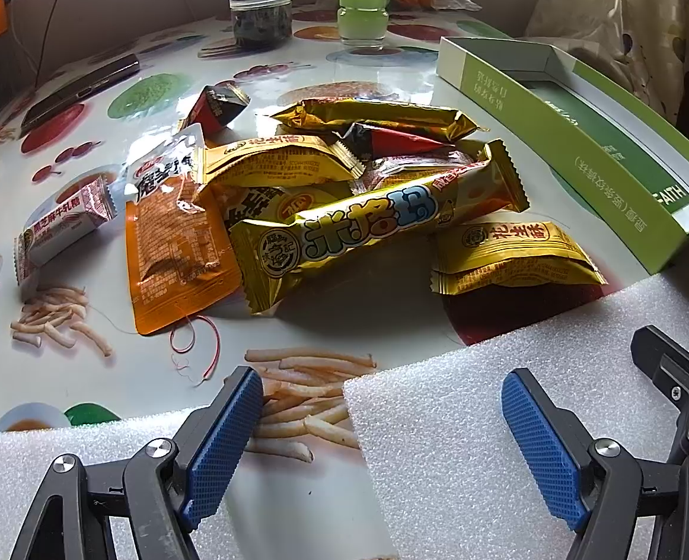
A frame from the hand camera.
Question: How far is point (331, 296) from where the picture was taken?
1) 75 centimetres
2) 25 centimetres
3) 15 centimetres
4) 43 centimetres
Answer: 3) 15 centimetres

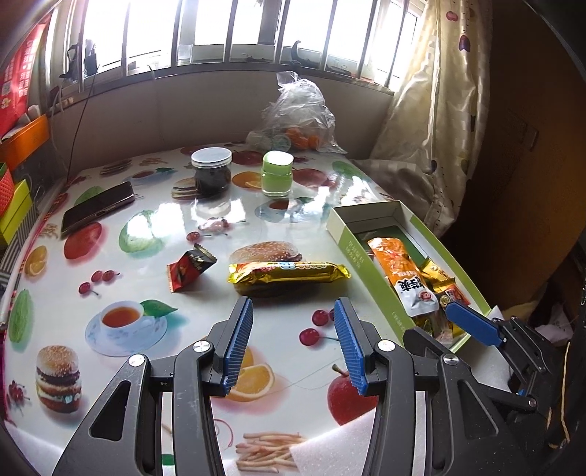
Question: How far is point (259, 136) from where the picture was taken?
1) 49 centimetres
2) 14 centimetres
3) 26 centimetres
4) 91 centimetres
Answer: 1) 49 centimetres

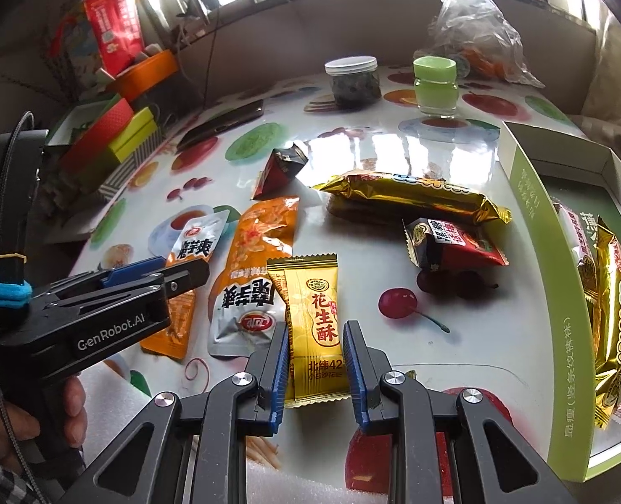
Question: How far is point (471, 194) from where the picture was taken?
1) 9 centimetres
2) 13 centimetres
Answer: 2) 13 centimetres

